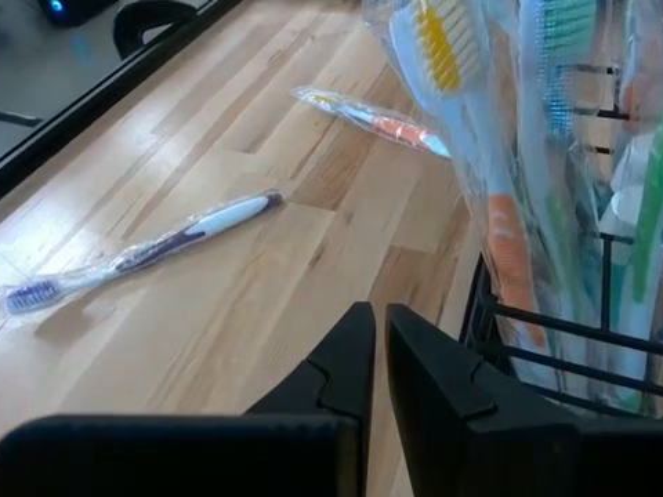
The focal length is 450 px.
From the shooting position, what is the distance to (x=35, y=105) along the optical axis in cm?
229.7

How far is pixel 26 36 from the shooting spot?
289.6 cm

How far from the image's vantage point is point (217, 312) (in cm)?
27.1

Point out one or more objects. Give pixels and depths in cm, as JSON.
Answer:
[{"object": "loose wrapped toothbrush", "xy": [142, 256], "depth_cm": 30.2}]

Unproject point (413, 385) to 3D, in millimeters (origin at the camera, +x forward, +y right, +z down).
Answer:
(79, 15, 24)

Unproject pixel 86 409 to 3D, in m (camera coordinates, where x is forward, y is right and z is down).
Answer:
(0.238, -0.131, 0.086)

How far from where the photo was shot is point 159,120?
427mm

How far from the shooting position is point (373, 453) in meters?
0.206

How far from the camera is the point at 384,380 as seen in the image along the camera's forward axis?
0.230m

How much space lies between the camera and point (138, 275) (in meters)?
0.298

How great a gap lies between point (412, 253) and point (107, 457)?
0.259m

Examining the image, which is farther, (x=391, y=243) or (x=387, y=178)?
(x=387, y=178)

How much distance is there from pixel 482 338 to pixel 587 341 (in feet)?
0.106

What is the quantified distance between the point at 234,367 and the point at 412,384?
0.183 metres

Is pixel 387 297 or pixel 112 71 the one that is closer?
pixel 387 297

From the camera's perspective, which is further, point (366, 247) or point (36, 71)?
point (36, 71)

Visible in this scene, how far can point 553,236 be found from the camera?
0.437 feet

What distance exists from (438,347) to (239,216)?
25.4cm
